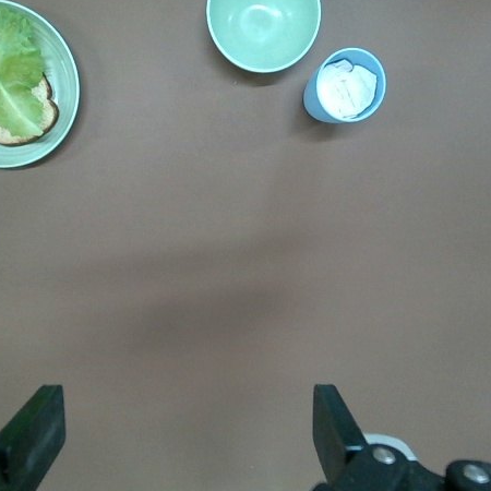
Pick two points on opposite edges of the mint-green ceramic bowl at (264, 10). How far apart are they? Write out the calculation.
True span ≈ 13.3 cm
Opposite edges: (207, 20), (320, 20)
Span in the image = 320 - 207 = 113 px
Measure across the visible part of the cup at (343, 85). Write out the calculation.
True span ≈ 8.5 cm
Opposite edges: (321, 64), (372, 114)
Span in the image = sqrt((372 - 321)^2 + (114 - 64)^2) = 71 px
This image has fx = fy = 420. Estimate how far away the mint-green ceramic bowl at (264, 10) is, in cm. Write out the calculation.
Distance = focal length * true span / span in the image = 420 * 13.3 / 113 = 49.4 cm
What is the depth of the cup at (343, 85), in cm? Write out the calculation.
Distance = focal length * true span / span in the image = 420 * 8.5 / 71 = 50.3 cm
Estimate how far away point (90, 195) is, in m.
0.566
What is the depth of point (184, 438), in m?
0.635
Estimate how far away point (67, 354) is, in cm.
60.3
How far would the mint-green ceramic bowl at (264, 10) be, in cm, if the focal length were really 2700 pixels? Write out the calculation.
Distance = focal length * true span / span in the image = 2700 * 13.3 / 113 = 317.8 cm
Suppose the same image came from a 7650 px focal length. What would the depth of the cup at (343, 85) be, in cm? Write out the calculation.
Distance = focal length * true span / span in the image = 7650 * 8.5 / 71 = 915.8 cm
